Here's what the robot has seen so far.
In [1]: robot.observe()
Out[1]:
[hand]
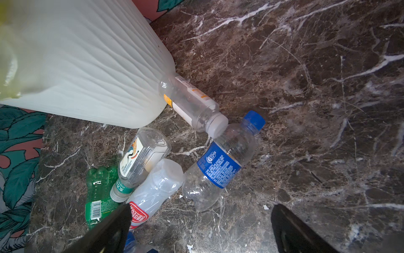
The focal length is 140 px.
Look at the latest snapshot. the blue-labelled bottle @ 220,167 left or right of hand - Right.
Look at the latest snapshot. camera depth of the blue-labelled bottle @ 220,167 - 7.7 inches.
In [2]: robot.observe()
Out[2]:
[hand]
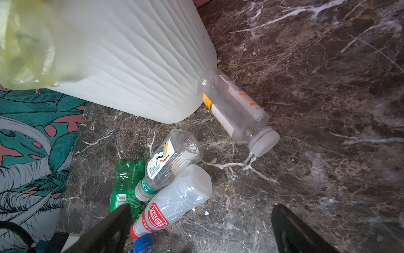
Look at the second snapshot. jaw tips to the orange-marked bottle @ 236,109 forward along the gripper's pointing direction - 4.9 inches.
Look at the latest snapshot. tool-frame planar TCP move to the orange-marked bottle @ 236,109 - Right 2.0 inches / up 1.0 inches.
